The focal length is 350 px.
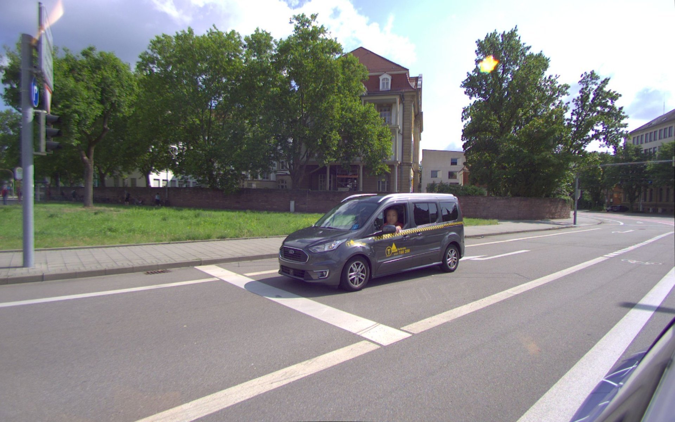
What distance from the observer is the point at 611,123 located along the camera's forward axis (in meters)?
34.1

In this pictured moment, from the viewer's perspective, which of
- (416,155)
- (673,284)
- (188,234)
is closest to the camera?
(673,284)

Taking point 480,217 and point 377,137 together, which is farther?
point 377,137

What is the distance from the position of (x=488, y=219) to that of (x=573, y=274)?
22.0 meters

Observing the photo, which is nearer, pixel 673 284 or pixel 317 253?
pixel 317 253

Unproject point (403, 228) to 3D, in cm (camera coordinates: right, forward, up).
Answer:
(144, 711, -42)

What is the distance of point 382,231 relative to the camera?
6619 millimetres

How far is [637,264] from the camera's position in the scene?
9.38 metres

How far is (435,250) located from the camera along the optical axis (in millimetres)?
7700

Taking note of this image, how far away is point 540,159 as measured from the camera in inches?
1352

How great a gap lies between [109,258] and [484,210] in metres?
33.2

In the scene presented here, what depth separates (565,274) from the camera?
7.90 metres

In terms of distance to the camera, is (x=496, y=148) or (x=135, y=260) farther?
(x=496, y=148)

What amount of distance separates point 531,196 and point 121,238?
37.6 m

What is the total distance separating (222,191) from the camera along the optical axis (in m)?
39.5

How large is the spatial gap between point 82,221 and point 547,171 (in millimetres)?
39492

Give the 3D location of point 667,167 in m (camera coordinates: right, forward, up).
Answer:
(60.02, 62.69, 6.74)

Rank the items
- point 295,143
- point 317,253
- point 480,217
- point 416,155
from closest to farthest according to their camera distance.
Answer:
point 317,253 < point 480,217 < point 295,143 < point 416,155

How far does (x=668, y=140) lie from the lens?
76113 mm

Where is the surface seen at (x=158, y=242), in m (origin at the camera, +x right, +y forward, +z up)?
(-5.38, 10.77, -1.04)

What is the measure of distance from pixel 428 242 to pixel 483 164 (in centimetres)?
5739

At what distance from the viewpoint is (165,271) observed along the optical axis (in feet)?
25.3

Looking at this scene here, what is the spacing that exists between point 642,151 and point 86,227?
101 metres
